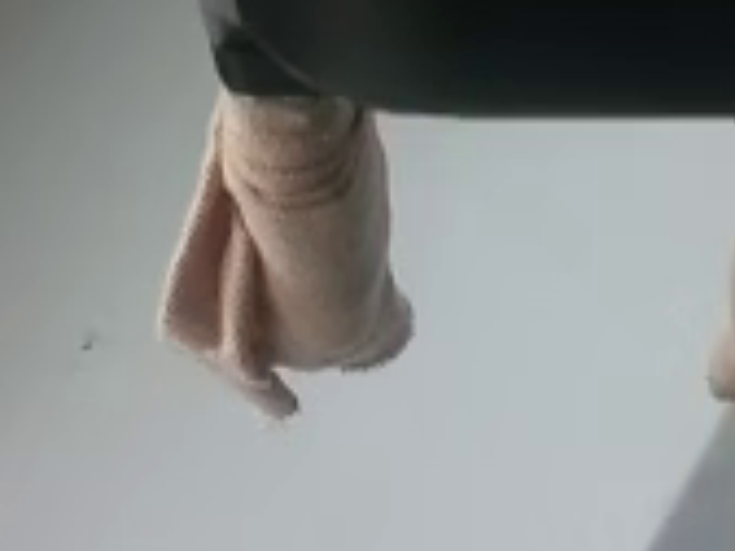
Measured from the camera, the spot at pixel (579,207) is 118.7 cm away.
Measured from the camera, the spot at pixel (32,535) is 121.6 cm away.
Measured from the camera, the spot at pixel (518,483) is 105.3 cm away.
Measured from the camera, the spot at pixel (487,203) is 123.3 cm away.
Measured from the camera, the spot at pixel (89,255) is 140.3 cm away.
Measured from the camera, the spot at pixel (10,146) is 156.8 cm away.
